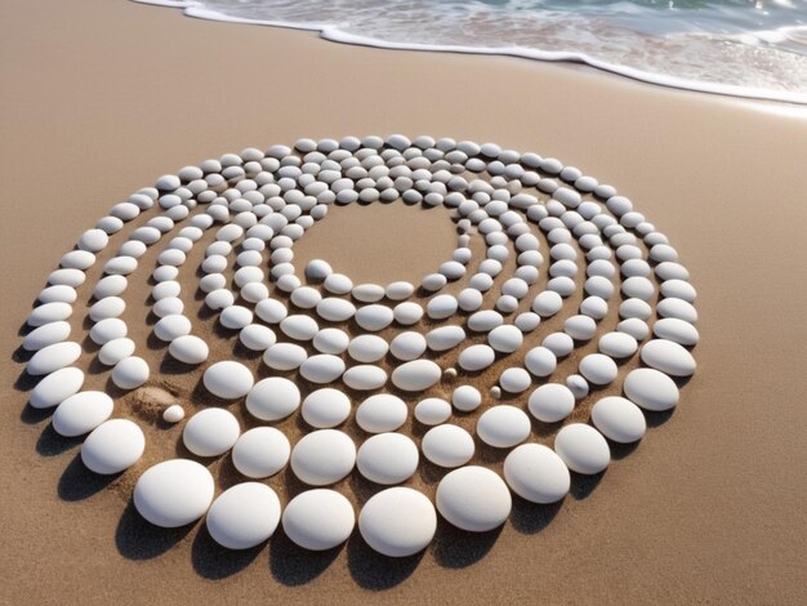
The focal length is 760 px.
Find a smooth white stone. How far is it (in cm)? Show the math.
Location: (174, 493)
Endpoints: (134, 504), (213, 481)
Size in pixels = √((213 − 134)² + (504 − 481)²) = 82 px
Physical size ≈ 7.4 cm
Depth = focal length × physical size ÷ size in pixels = 760 × 7.4 ÷ 82 = 68.6 cm
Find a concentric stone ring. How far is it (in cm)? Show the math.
Location: (364, 351)
Endpoints: (29, 366), (694, 320)
Size in pixels = √((694 − 29)² + (366 − 320)²) = 667 px
Physical size ≈ 74.2 cm
Depth = focal length × physical size ÷ size in pixels = 760 × 74.2 ÷ 667 = 84.5 cm
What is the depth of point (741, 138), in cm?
124.8
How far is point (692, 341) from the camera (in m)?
0.861
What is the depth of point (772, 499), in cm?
72.4
